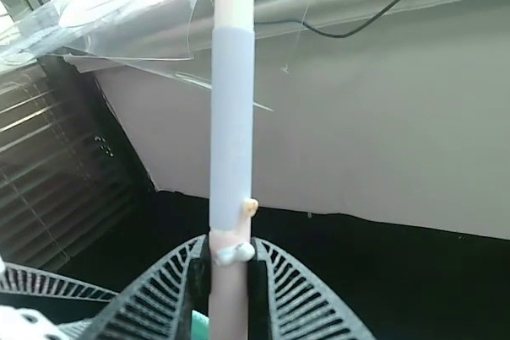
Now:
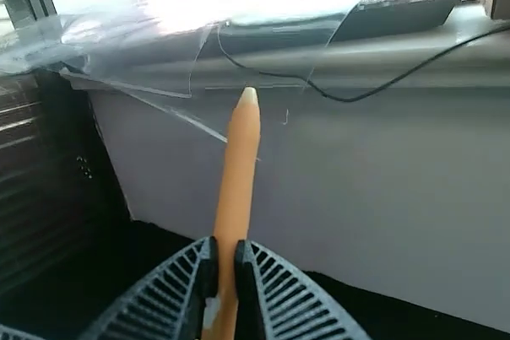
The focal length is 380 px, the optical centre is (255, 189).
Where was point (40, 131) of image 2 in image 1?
[56, 118]
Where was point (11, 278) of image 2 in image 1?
[57, 260]
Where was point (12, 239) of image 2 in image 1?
[51, 223]
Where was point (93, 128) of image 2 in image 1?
[104, 108]
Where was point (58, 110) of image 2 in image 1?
[69, 96]
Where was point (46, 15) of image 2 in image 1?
[41, 4]
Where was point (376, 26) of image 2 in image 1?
out of view
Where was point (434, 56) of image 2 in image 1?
out of view
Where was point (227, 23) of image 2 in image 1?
out of view
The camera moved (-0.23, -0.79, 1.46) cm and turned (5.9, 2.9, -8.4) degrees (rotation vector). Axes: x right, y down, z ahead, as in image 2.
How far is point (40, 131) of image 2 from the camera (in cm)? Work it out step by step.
Match in image 1: (56, 118)
Lens distortion: small
Without the rotation = (56, 118) rotated by (-5.9, -2.9, 8.4) degrees = (45, 127)
Shift in x = 45 - 40 = 5 px, too small to triangulate
Depth ≈ 54.1 cm
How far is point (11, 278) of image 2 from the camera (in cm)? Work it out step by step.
Match in image 1: (57, 260)
Lens distortion: small
Without the rotation = (57, 260) rotated by (-5.9, -2.9, 8.4) degrees = (16, 271)
Shift in y = 271 - 278 = -7 px, too small to triangulate
Depth ≈ 54.9 cm
